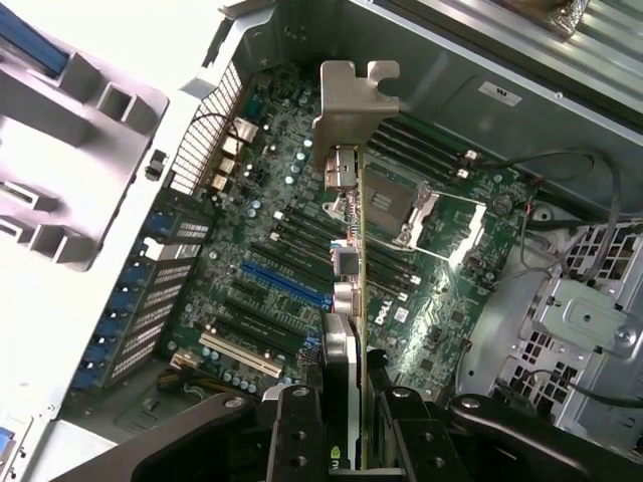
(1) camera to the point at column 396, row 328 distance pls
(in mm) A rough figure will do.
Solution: It's roughly 402 millimetres from the lens.
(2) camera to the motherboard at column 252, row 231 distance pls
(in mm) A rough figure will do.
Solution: It's roughly 397 millimetres from the lens.
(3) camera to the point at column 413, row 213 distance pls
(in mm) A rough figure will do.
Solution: It's roughly 398 millimetres from the lens.
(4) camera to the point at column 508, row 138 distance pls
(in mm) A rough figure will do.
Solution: It's roughly 355 millimetres from the lens.
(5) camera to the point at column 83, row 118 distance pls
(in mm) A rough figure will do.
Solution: It's roughly 396 millimetres from the lens.
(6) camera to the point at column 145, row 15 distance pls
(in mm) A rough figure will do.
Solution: It's roughly 414 millimetres from the lens.
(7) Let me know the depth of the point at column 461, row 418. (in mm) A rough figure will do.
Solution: About 100 millimetres from the camera.
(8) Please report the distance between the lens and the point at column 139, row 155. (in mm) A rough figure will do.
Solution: Roughly 410 millimetres from the viewpoint.
